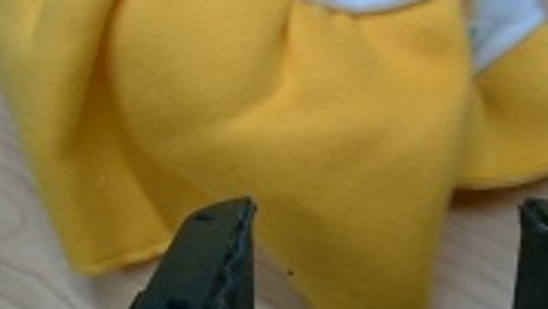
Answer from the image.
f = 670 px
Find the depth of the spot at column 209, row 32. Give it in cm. 14.7
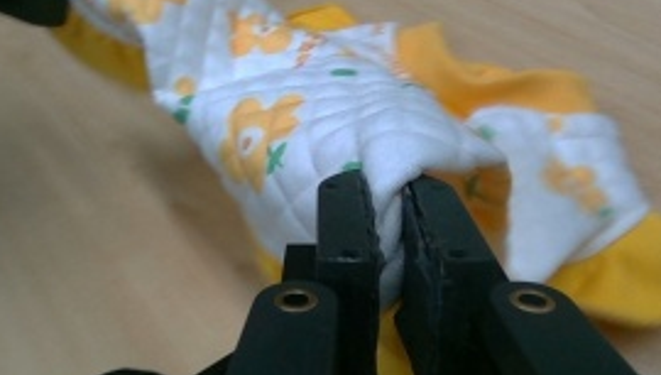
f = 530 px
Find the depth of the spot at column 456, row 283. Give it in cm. 7.7
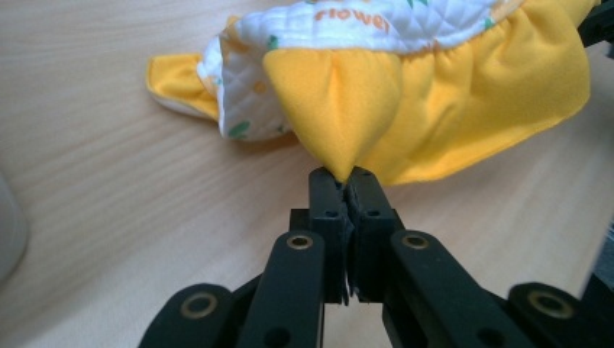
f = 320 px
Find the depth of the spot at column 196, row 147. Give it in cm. 19.5
